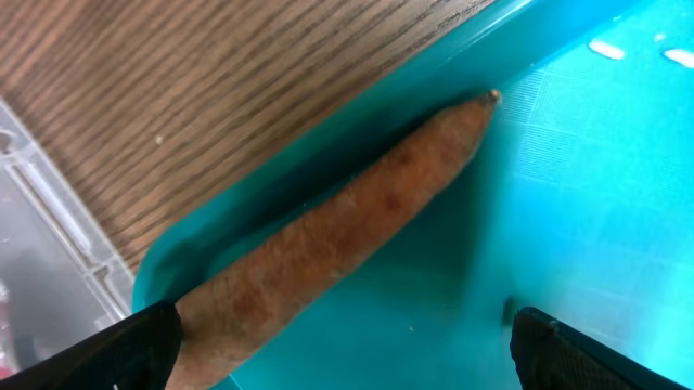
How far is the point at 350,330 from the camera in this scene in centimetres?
11.6

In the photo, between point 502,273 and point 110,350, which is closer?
point 110,350

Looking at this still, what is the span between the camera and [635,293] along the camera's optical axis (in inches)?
3.64

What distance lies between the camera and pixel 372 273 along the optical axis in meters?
0.108

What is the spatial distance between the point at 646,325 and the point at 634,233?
0.027m

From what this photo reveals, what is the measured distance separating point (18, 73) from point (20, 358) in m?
0.101

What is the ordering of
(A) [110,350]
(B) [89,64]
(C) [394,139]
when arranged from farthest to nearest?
1. (B) [89,64]
2. (C) [394,139]
3. (A) [110,350]

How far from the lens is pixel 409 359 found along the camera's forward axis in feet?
0.374

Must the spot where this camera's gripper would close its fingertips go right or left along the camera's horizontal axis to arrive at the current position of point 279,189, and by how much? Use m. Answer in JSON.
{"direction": "left", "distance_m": 0.017}

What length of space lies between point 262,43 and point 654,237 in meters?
0.114

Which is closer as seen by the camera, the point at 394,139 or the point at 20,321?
the point at 394,139

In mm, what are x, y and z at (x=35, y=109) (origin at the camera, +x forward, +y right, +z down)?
(121, -108, -30)

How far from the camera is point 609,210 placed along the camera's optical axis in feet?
0.289

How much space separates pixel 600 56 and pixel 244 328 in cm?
11.0

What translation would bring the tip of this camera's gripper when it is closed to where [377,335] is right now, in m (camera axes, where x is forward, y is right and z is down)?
(0.019, 0.011, 0.011)

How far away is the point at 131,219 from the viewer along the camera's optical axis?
12.6 cm

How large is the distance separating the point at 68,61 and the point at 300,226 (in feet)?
0.315

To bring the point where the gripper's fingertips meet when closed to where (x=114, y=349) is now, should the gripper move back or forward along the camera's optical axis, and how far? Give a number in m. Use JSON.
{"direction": "back", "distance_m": 0.026}

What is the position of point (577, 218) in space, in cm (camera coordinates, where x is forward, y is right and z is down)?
(9.0, 5.9, 0.6)

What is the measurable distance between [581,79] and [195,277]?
0.117 metres

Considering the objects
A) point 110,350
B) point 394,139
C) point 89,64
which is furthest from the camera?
point 89,64

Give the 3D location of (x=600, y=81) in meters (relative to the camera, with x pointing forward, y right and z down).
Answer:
(0.081, 0.058, -0.027)

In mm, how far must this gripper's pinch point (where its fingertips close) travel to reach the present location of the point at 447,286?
32

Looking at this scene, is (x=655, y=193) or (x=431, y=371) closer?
(x=655, y=193)

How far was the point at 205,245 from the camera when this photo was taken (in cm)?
10.5

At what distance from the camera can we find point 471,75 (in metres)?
0.080

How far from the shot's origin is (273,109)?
10.2 centimetres
